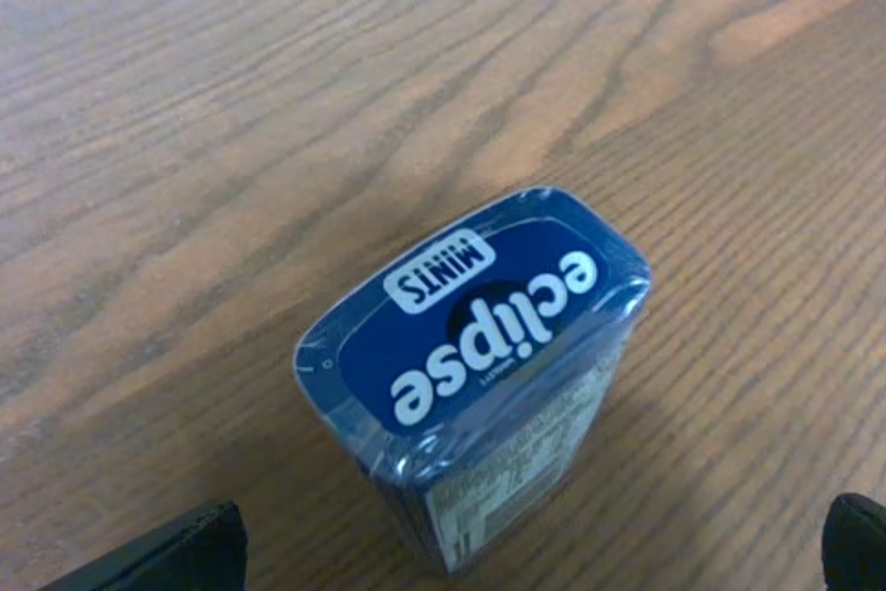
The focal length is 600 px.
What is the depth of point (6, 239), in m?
0.156
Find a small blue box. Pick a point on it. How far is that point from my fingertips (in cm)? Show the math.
Where the fingertips would meet: at (525, 546), depth ≈ 9.5 cm
Small blue box: at (455, 364), depth ≈ 6.2 cm
Forward = object depth − fingertip depth = 6.2 − 9.5 = -3.3 cm
Right of the fingertips ≈ -0.7 cm
Down from the fingertips ≈ -3.1 cm
Straight-line distance = √(forward² + right² + down²) = √((-3.3)² + (-0.7)² + (-3.1)²) = 4.6 cm
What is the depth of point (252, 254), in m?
0.159
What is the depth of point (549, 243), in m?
0.070
